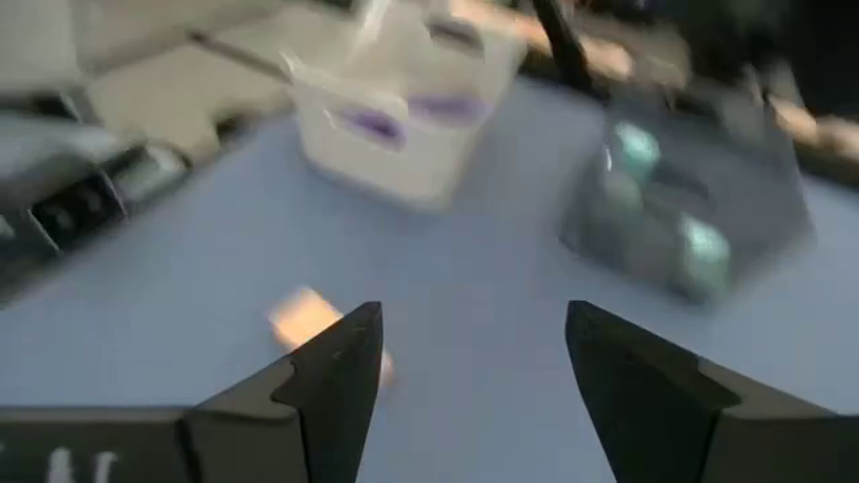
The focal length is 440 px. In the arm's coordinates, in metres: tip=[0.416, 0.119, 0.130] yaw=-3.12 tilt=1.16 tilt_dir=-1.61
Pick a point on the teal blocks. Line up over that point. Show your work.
Teal blocks: at (703, 252)
Where the gripper would land: (418, 481)
Error right in the image ≈ 0.180 m
Error up in the image ≈ 0.132 m
Image right, in the arm's axes = (cos(yaw), sin(yaw)) = (cos(-3.12), sin(-3.12)) = (-1.000, -0.022)
Image up, in the arm's axes = (-sin(yaw), cos(yaw)) = (0.022, -1.000)
Move = error right × image right + error up × image up = 0.180 × (-1.000, -0.022) + 0.132 × (0.022, -1.000) = (-0.177, -0.136) m
New position = tip + move = (0.416, 0.119) + (-0.177, -0.136) = (0.239, -0.017) m
Length of the move = √((-0.177)² + (-0.136)²) = 0.223 m
Already lined up (within 0.02 m)? 0.223 ≥ 0.02, so no
